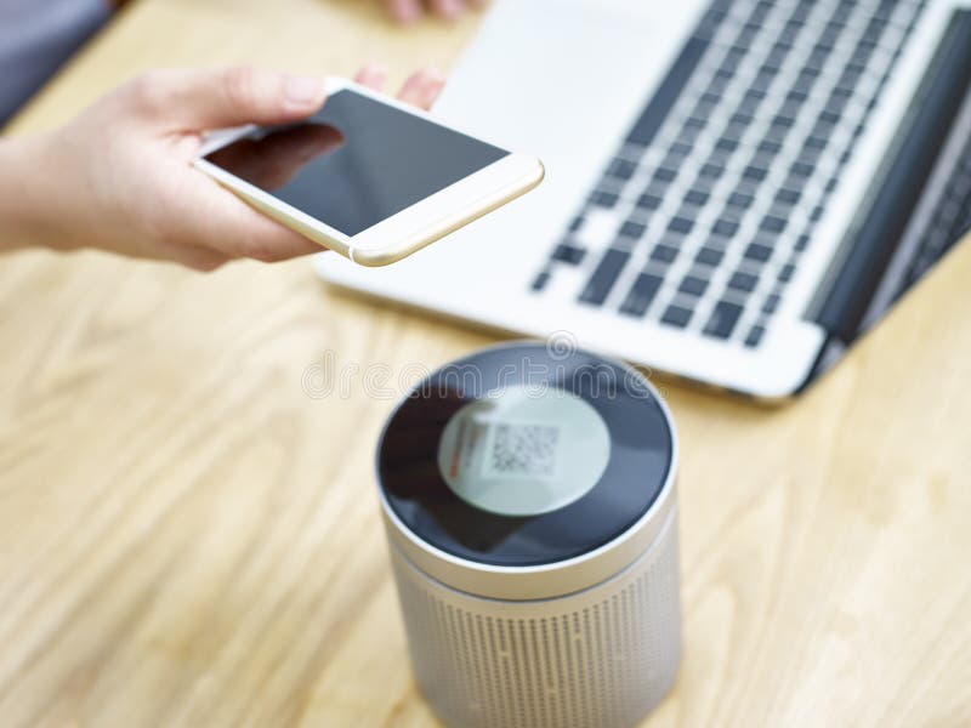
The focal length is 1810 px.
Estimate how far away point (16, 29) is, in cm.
104.3
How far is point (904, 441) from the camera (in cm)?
66.7
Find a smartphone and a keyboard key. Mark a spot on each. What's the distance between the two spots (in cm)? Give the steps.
Smartphone: pixel (368, 174), depth ≈ 57.8 cm
Keyboard key: pixel (668, 91), depth ≈ 81.0 cm
Difference in the image plane ≈ 13.4 cm
Depth difference = 81.0 − 57.8 = 23.2 cm
Total distance = √(difference in the image plane² + depth difference²) = √(13.4² + 23.2²) = 26.8 cm
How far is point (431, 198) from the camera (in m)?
0.55
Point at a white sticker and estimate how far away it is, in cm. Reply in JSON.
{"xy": [523, 450], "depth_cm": 56.3}
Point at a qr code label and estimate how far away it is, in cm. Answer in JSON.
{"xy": [523, 451], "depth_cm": 56.3}
